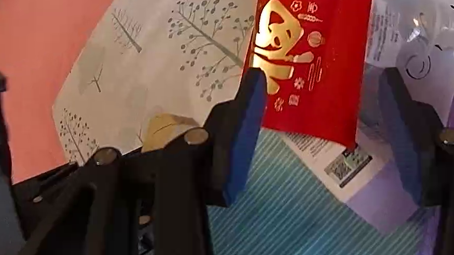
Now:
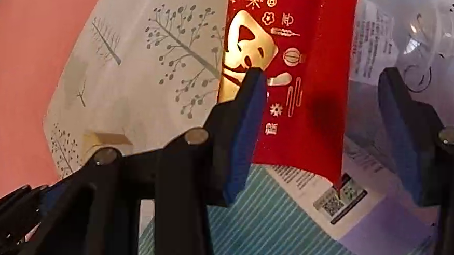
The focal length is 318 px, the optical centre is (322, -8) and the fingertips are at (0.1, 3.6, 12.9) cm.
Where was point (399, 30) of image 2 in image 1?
[404, 24]
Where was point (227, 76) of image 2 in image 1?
[257, 54]
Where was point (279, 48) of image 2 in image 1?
[305, 31]
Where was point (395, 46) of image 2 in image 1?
[400, 36]
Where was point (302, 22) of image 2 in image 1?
[325, 11]
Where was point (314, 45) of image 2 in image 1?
[333, 31]
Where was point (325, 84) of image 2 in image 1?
[341, 64]
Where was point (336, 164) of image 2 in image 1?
[350, 131]
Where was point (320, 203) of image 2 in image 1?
[331, 169]
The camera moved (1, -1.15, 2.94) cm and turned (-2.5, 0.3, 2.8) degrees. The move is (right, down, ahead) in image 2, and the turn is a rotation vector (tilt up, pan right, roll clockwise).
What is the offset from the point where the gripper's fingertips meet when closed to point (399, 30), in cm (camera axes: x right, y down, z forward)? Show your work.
Match in image 1: (404, 24)
Lens distortion: small
Corrected for the turn = (404, 24) rotated by (2.5, -0.3, -2.8) degrees = (403, 6)
Shift in y = 6 - 30 = -24 px
Pixels from centre = 6 - (-8) = 14 px
Depth = (focal length * move down - pixels from centre * move ahead) / shift = (318 * (-1.15) - 14 * 2.94) / (-24) = (-365.7 - 41.16) / (-24) = -406.86 / (-24) = 17.0 cm
Right of the camera = (x - centre x) * depth / focal length = (399 - 322) * 17.0 / 318 = 4.1 cm
Down from the camera = (y - centre y) * depth / focal length = (30 - (-8)) * 17.0 / 318 = 2.0 cm
Offset = (right, down, depth) - fingertips = (4.1, 2.0, 17.0) - (0.1, 3.6, 12.9) = (4.0, -1.6, 4.1) cm
Between the fingers? no
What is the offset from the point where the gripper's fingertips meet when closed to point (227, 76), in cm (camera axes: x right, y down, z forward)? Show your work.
Match in image 1: (257, 54)
Lens distortion: too large to triangulate
Estimated depth: about 14.3 cm
Right of the camera: about -4.5 cm
Down from the camera: about 4.0 cm
Offset = (right, down, depth) - fingertips = (-4.5, 4.0, 14.3) - (0.1, 3.6, 12.9) = (-4.6, 0.4, 1.4) cm
Between the fingers? maybe
